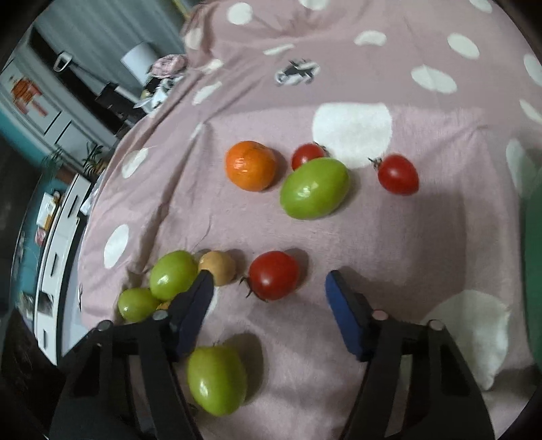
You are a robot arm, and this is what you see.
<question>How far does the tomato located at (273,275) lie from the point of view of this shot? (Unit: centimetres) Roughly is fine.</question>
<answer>about 12 cm</answer>
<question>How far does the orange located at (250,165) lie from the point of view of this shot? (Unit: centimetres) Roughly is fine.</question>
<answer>about 15 cm</answer>
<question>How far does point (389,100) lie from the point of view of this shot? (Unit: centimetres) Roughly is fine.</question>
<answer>about 17 cm</answer>
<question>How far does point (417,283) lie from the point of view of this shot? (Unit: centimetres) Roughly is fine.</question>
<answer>about 10 cm</answer>
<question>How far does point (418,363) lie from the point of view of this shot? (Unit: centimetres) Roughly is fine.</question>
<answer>about 5 cm</answer>
